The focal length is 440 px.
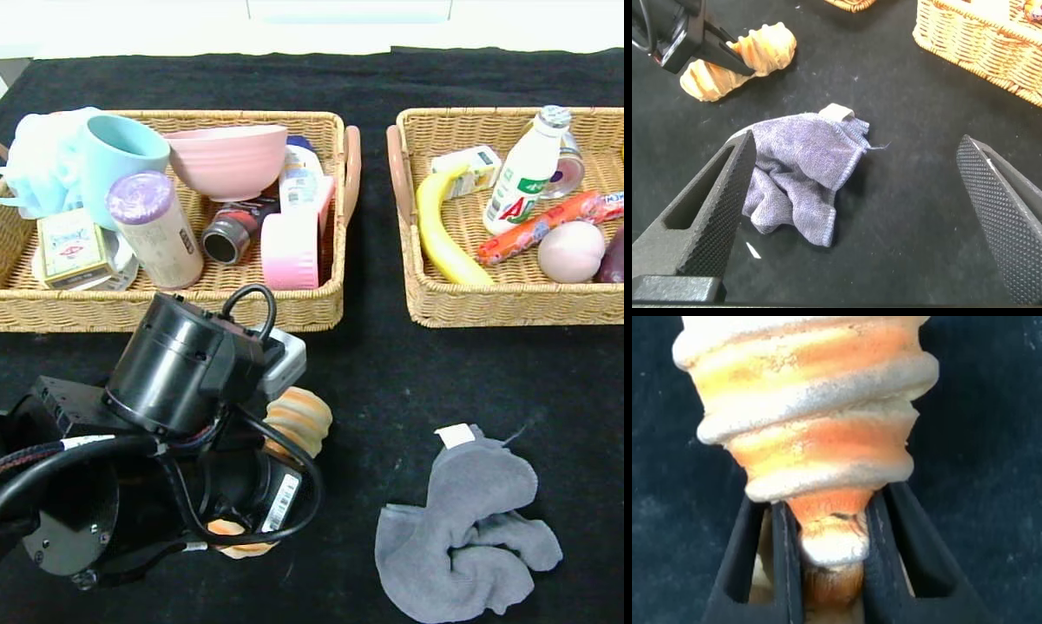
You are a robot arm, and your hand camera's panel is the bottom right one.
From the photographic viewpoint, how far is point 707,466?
0.120m

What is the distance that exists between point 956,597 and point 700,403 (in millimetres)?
79

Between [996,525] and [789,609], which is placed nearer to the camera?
[789,609]

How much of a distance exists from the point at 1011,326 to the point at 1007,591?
0.084 m

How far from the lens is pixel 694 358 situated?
0.085 m

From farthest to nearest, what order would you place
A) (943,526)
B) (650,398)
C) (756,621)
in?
(943,526)
(650,398)
(756,621)

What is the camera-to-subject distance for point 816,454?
0.086 meters

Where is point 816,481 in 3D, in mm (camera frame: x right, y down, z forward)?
(-4, 2, 85)

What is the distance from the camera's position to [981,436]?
13.7cm

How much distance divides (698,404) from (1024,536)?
110 millimetres

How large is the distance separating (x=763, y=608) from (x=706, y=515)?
0.054m

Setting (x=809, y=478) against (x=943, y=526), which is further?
(x=943, y=526)

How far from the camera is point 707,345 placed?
82 millimetres

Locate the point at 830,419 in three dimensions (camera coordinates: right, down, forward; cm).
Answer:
(-0.2, -1.0, 8.6)

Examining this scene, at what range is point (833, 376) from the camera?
8.4 cm

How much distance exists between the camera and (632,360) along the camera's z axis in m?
0.109

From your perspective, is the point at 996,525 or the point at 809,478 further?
the point at 996,525

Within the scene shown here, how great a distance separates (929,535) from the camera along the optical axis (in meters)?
0.090

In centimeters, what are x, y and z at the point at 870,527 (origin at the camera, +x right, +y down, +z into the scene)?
(0.6, 1.2, 9.0)

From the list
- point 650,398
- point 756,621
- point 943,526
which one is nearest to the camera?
point 756,621

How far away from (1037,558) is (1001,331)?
74 millimetres

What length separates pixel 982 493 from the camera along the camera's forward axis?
0.141 m

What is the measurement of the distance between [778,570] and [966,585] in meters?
0.034
